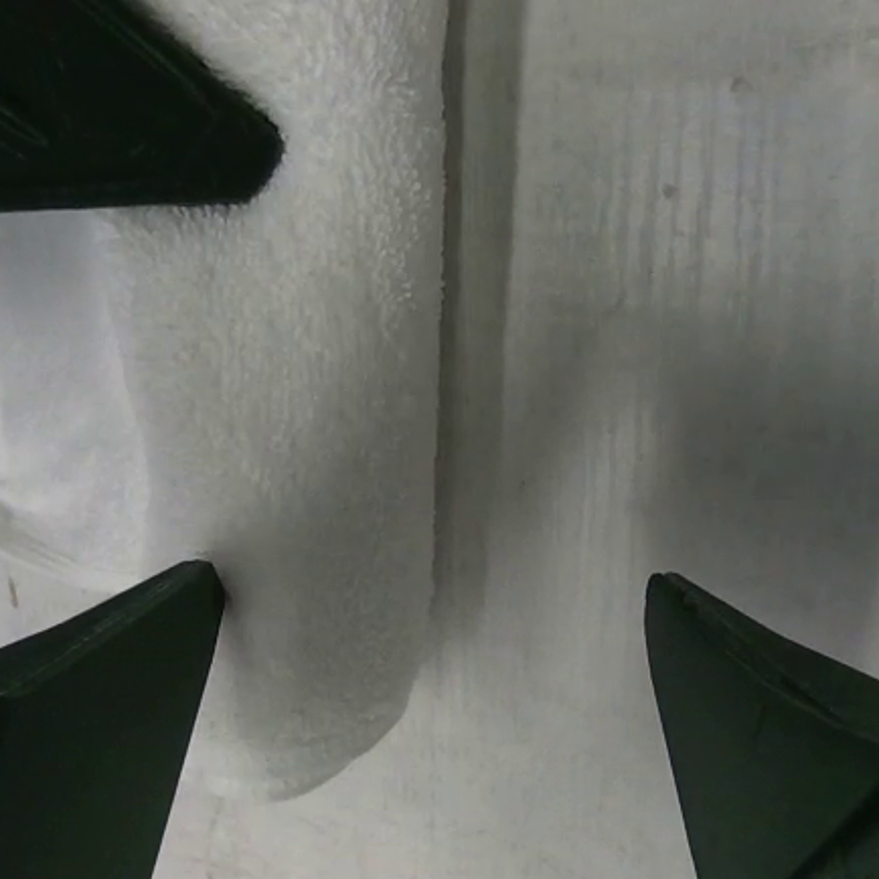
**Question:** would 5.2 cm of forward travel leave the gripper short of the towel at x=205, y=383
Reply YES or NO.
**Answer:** NO

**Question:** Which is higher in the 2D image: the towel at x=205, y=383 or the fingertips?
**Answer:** the towel at x=205, y=383

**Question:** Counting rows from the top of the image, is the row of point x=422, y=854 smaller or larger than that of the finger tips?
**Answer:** larger

